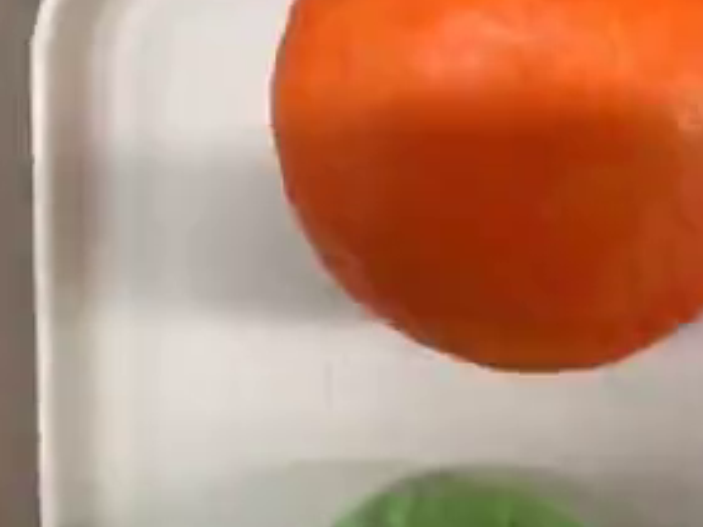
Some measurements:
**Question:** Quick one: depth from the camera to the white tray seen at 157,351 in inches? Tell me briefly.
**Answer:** 7.7 inches, roughly.

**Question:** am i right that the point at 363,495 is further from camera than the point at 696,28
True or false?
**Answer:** true

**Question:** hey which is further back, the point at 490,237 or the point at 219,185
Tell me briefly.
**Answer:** Looks like the point at 219,185.

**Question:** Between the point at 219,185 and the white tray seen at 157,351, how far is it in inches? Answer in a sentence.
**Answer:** They're about 1.4 inches apart.

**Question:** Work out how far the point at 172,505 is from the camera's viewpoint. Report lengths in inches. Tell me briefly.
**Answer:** Roughly 7.8 inches.

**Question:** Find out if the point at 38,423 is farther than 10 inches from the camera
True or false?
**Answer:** false

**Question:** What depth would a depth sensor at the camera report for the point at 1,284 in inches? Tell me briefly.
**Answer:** Close to 7.8 inches.

